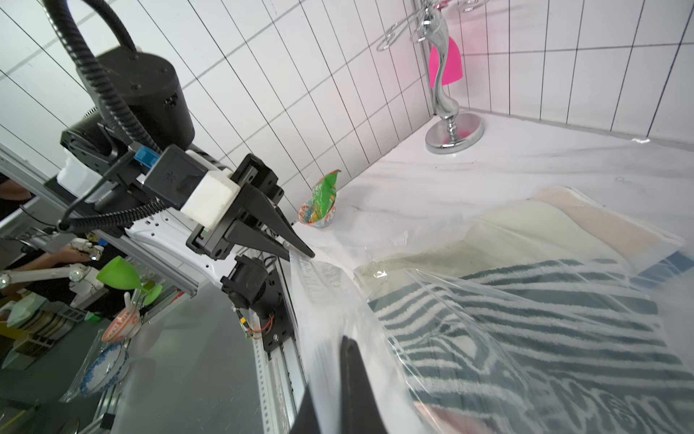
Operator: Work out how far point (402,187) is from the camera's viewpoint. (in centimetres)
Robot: 67.0 cm or so.
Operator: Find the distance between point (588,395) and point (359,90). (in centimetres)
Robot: Best guess: 78.0 cm.
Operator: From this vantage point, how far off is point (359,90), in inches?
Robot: It's roughly 30.3 in from the lens.
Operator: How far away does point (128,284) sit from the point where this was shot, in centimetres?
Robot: It's roughly 77.3 cm from the lens.
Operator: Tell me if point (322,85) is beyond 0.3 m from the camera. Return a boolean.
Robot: True
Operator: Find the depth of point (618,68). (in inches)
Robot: 16.9 in from the camera.
